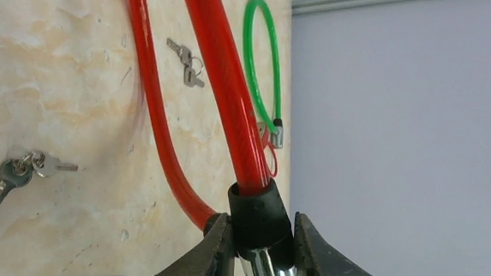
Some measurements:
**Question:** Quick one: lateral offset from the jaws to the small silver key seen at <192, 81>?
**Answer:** left 0.077 m

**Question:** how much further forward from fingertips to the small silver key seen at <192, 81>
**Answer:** 0.216 m

